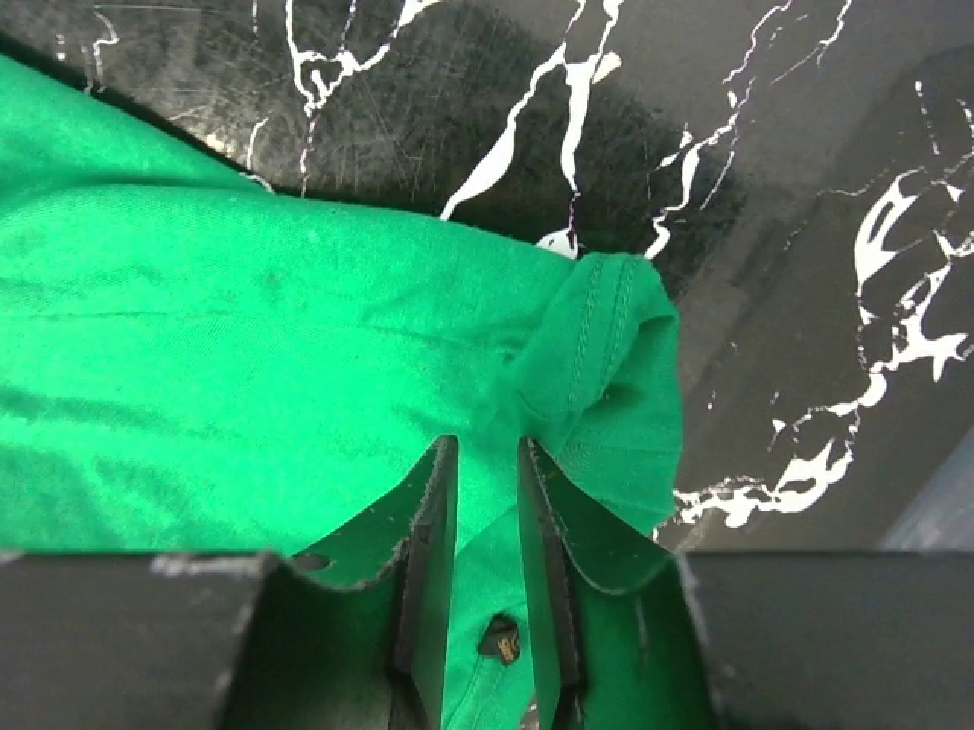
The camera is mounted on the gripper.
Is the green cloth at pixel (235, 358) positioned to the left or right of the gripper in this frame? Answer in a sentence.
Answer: That's left.
